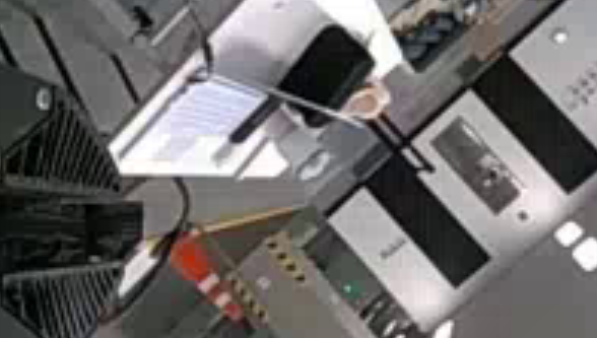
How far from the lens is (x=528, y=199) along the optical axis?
9507 mm

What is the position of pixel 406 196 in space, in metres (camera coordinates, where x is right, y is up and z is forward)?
(1.644, -0.429, 9.927)

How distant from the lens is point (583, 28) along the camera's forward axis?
930.9cm

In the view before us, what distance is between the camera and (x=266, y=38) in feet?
4.199

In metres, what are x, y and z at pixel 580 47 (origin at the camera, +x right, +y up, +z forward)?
(3.988, 1.714, 9.298)

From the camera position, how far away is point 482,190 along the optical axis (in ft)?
31.775

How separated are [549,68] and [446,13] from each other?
15.923 feet

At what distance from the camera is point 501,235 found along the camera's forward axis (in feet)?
31.363

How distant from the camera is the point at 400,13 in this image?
4593 mm

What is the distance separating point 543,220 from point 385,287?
2511mm

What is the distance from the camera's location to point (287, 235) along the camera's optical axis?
28.660 feet

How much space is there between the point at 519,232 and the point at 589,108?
6.619 feet

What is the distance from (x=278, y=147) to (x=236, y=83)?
0.384 metres

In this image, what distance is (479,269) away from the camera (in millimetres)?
9584

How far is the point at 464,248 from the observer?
9663 mm

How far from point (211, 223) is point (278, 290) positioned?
264.0 centimetres

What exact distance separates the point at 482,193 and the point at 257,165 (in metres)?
8.244

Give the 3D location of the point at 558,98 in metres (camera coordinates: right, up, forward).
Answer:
(3.719, 0.991, 9.340)
